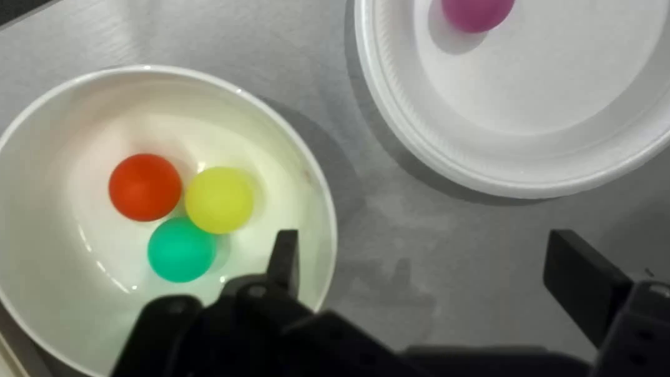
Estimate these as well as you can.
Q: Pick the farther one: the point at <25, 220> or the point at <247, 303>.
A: point at <25, 220>
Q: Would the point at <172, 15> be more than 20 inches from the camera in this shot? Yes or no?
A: no
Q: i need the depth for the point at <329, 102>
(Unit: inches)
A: 11.5
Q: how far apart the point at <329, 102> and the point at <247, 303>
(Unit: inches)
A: 7.9
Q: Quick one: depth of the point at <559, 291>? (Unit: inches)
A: 5.9
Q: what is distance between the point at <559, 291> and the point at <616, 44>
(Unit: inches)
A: 8.3
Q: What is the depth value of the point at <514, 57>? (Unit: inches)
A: 11.3
